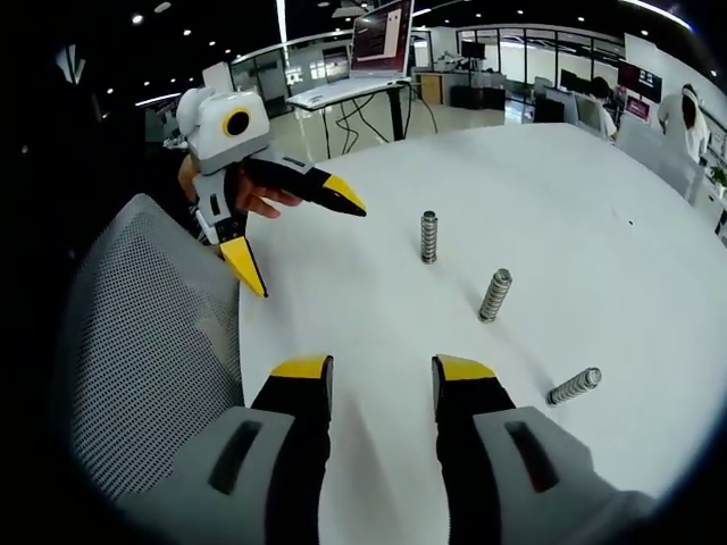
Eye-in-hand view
* **larger camera distance the surface at (427, 176) or the surface at (336, 233):** The surface at (427, 176).
* **Euclidean the surface at (427, 176)–the surface at (370, 305):** 30.1 cm.
* **the surface at (348, 164) depth estimate:** 50.2 cm.
* **depth of the surface at (401, 290):** 24.7 cm.
